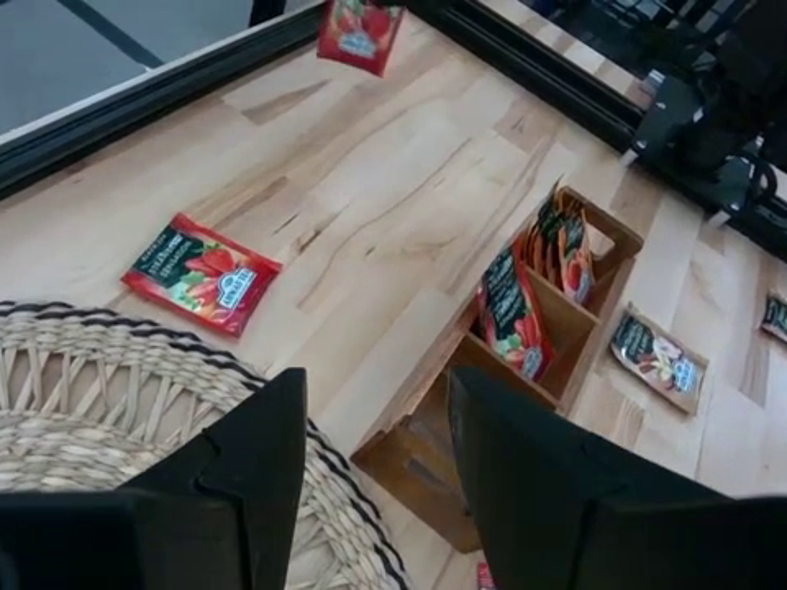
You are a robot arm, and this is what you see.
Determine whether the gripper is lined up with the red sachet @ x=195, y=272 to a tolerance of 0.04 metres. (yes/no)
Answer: no
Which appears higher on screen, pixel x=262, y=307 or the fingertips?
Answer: pixel x=262, y=307
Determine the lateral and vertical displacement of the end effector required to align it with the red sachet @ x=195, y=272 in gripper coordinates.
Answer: left by 0.093 metres; down by 0.038 metres
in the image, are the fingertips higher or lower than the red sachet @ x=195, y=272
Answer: lower
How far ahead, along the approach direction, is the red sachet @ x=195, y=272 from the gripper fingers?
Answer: about 0.209 metres
